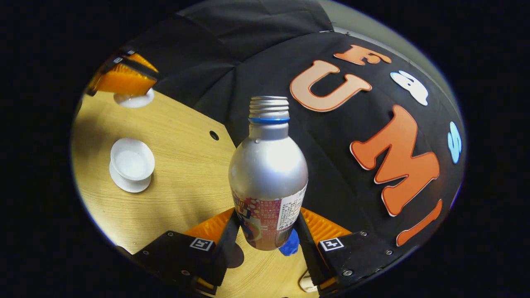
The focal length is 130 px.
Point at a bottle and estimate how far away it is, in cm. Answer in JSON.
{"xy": [268, 169], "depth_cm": 7.5}
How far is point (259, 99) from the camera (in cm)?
7.3
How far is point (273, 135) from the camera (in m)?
0.077
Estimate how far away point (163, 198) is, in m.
0.183
